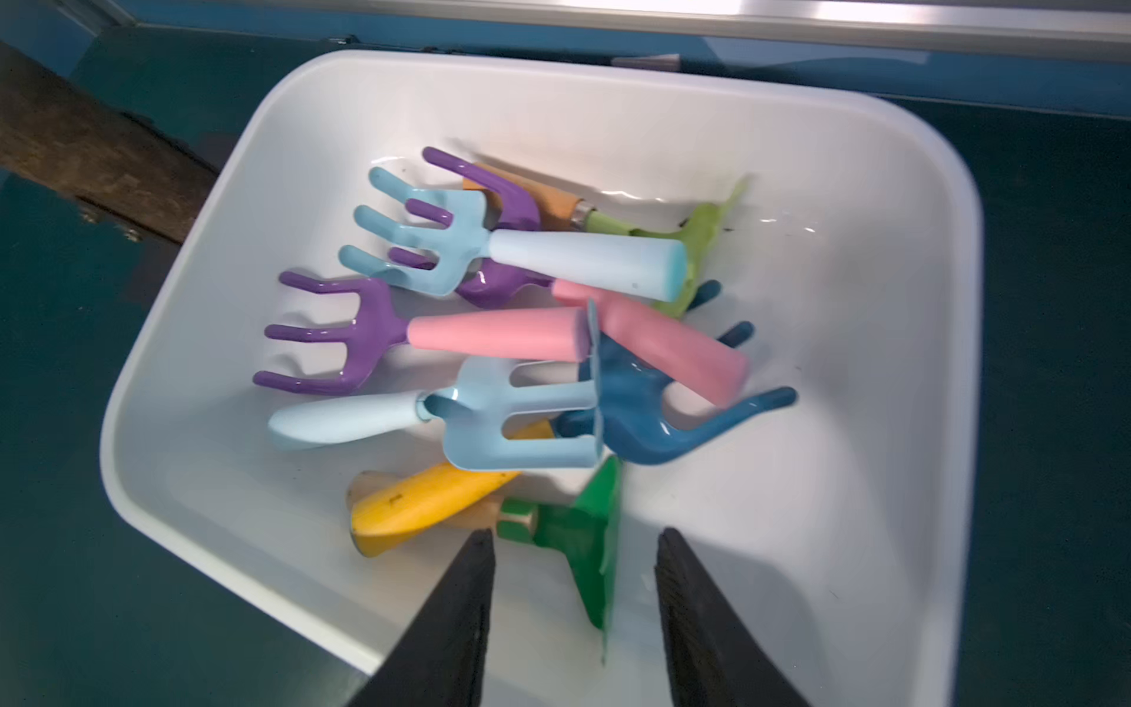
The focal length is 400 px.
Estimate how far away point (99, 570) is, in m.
0.26
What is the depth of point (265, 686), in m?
0.22
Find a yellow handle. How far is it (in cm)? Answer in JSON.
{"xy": [398, 511], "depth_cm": 18.2}
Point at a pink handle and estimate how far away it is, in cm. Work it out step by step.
Location: (701, 362)
Edge pixels: (572, 282), (742, 388)
Span in the image = √((742 - 572)² + (388 - 282)²) = 200 px
Physical span ≈ 9.0 cm
Depth = focal length · physical span / span in the image = 400 · 9.0 / 200 = 18.0 cm
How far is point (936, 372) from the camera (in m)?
0.13
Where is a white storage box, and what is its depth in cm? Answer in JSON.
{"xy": [819, 506], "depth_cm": 17.2}
